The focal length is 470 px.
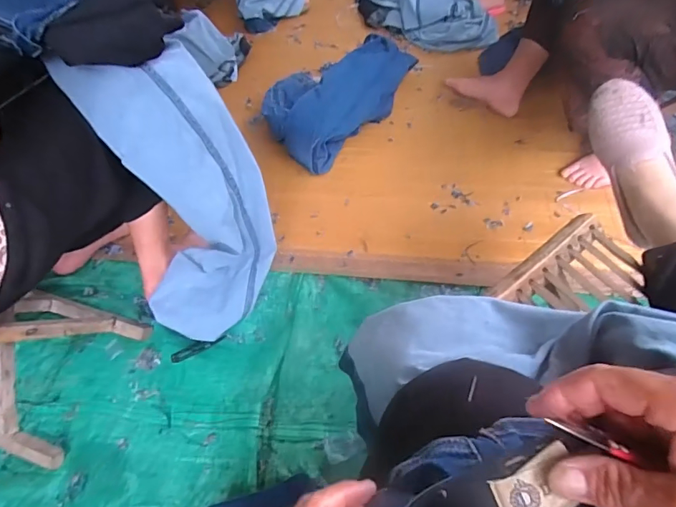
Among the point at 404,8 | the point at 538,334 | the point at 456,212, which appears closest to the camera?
the point at 538,334

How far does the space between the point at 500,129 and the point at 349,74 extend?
0.40m

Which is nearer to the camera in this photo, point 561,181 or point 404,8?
point 561,181

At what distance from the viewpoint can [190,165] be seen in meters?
0.73

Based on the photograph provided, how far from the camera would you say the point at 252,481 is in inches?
26.11

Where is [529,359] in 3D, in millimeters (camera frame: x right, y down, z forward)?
(176, 98, 428)

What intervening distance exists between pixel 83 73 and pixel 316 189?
1.747ft

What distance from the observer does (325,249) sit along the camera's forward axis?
0.94 meters

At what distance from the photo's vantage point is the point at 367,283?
2.905 feet

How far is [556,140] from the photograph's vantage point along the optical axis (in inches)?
43.39

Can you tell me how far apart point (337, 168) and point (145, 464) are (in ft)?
2.34

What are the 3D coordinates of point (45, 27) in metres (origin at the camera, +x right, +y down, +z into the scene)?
(-0.336, -0.260, 0.535)

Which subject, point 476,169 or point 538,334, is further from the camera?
point 476,169

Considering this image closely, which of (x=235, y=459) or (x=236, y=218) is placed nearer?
(x=235, y=459)

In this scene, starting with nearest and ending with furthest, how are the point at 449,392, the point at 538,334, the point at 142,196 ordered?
1. the point at 449,392
2. the point at 538,334
3. the point at 142,196

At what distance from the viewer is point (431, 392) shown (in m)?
0.37

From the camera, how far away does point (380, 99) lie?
1157 mm

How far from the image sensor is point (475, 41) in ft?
4.48

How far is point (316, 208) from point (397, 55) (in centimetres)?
53.9

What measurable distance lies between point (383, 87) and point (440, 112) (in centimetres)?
16.6

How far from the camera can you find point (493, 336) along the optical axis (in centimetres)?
46.0

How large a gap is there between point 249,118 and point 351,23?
0.60 m

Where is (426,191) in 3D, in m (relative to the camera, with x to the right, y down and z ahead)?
(0.195, -0.137, 1.028)
